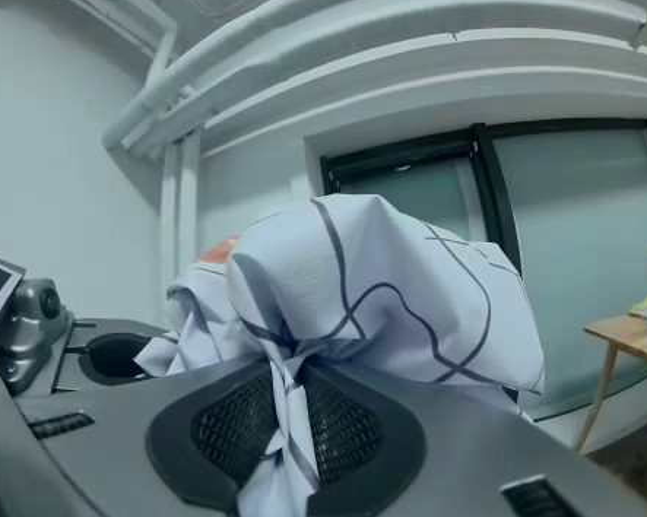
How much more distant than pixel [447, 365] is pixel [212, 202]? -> 1.063 m.
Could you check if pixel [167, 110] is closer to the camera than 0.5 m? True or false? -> False.
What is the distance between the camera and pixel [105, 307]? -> 0.877 m.
